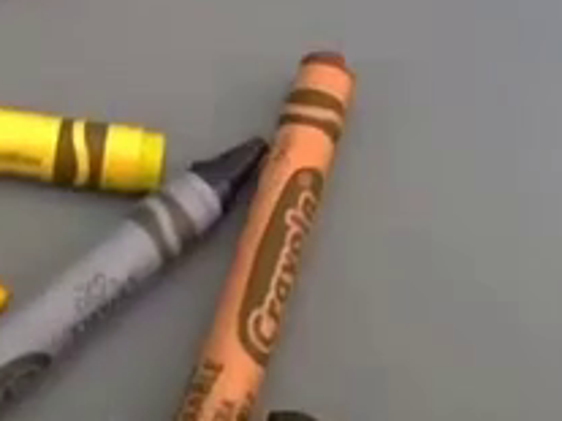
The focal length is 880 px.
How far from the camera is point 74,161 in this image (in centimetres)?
11.3

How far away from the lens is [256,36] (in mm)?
136

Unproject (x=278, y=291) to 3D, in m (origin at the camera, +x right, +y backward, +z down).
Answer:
(-0.001, -0.110, 0.010)

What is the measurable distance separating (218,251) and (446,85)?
46 millimetres

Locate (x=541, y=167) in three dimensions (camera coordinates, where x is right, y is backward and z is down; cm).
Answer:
(3.6, -13.9, -0.6)

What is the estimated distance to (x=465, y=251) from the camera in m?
0.129

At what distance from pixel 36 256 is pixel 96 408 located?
0.86 inches

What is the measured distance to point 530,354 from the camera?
0.124 metres

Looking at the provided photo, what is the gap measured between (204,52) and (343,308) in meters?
0.043

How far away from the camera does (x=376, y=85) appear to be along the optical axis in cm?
13.8

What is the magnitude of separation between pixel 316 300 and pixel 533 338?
0.097 feet

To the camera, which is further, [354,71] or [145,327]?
[354,71]

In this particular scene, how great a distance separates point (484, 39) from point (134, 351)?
7.5 cm

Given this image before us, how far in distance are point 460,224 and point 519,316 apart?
0.015 metres

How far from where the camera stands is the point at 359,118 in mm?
135

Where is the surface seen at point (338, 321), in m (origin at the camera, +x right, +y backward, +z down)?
(0.007, -0.119, 0.015)

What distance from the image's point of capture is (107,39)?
13.0cm

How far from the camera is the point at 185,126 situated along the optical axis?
0.415 feet

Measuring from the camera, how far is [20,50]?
0.125 metres
